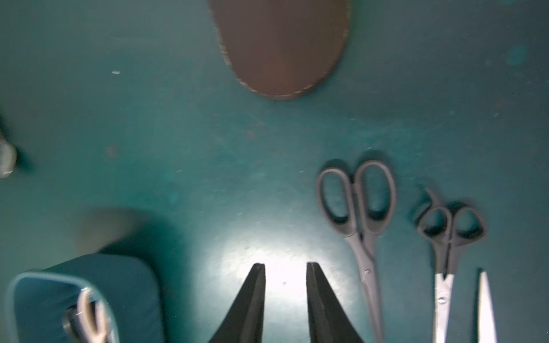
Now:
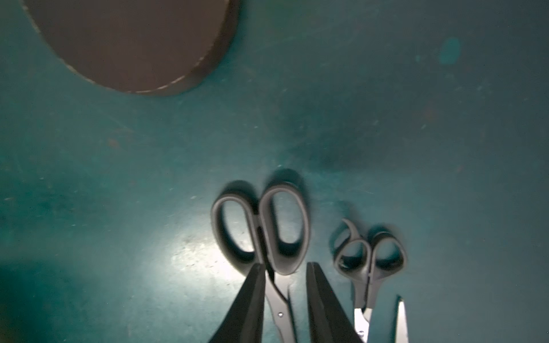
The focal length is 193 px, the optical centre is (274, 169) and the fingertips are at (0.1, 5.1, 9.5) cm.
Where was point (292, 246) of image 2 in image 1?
[379, 213]
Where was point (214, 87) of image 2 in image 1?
[324, 92]
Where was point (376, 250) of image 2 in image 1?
[456, 220]
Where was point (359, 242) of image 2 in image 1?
[440, 210]
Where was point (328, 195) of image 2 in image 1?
[410, 171]
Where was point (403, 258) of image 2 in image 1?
[483, 228]
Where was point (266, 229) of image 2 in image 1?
[359, 196]
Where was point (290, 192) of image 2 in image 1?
[381, 166]
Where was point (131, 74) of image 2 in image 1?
[278, 84]
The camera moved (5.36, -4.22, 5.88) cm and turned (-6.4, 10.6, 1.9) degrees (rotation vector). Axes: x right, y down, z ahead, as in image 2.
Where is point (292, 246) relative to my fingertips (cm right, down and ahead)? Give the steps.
In image 1: (379, 213)
Lens distortion: small
With the camera's turn undone = (379, 213) rotated by (6.4, -10.6, -1.9) degrees = (336, 186)
Shift in y = 186 - 246 = -60 px
Pixels from centre = 186 - 169 = 17 px
Depth = (focal length * move down - pixels from centre * move ahead) / shift = (193 * (-4.22) - 17 * 5.88) / (-60) = (-814.46 - 99.96) / (-60) = -914.42 / (-60) = 15.2 cm
Right of the camera ≈ 1.4 cm
Down from the camera ≈ 5.6 cm
From the fingertips = (right, down, depth) - fingertips = (1.4, 5.6, 15.2) - (0.1, 5.1, 9.5) = (1.3, 0.5, 5.7) cm
Would closing now pinch that exact spot? no
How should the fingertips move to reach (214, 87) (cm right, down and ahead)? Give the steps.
In image 1: (324, 92)
Lens distortion: small
With the camera's turn undone = (324, 92) rotated by (6.4, -10.6, -1.9) degrees = (286, 67)
Shift in x = 286 - 214 = 72 px
Pixels from centre = 286 - 274 = 12 px
Depth = (focal length * move right - pixels from centre * move ahead) / shift = (193 * 5.36 - 12 * 5.88) / 72 = (1034.48 - 70.56) / 72 = 963.92 / 72 = 13.4 cm
Right of the camera ≈ -4.2 cm
Down from the camera ≈ -5.3 cm
From the fingertips = (right, down, depth) - fingertips = (-4.2, -5.3, 13.4) - (0.1, 5.1, 9.5) = (-4.3, -10.4, 3.9) cm
Would closing now pinch that exact spot? no
